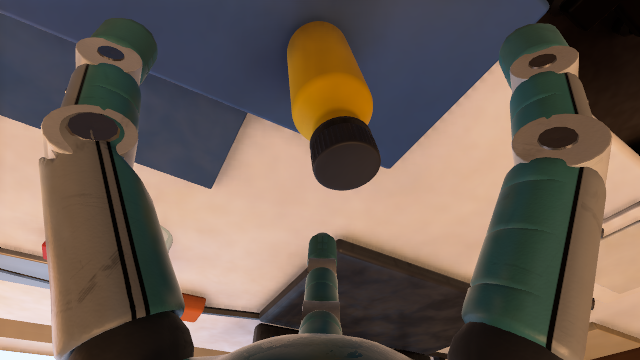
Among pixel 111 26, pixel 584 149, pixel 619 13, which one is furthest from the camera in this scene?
pixel 619 13

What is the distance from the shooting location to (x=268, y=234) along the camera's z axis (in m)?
0.419

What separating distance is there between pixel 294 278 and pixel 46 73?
1.378 ft

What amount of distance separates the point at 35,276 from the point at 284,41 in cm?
57.5

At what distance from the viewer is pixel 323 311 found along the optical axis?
0.426 feet

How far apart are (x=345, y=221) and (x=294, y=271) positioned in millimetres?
156

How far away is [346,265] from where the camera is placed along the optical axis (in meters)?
0.435

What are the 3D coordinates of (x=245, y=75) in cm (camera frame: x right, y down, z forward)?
(-5.6, -7.8, 21.3)

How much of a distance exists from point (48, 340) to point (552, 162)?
108.8 centimetres

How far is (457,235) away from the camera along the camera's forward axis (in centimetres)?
43.0

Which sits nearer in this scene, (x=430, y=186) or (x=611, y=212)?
(x=430, y=186)

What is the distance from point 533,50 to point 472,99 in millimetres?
209

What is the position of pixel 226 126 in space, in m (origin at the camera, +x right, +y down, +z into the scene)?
(-0.089, -0.051, 0.273)

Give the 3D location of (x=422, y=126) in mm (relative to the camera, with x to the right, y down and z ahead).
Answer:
(96, -50, 268)

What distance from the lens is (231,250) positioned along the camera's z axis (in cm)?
44.5

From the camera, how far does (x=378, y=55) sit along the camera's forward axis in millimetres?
214

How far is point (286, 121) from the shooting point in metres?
0.247

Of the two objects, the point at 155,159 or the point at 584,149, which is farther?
the point at 155,159

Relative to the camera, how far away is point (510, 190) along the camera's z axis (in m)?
0.064

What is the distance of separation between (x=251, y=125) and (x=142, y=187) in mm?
236

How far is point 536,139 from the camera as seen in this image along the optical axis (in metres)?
0.068

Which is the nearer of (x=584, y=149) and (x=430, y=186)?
(x=584, y=149)

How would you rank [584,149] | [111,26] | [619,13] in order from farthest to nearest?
[619,13] > [111,26] > [584,149]
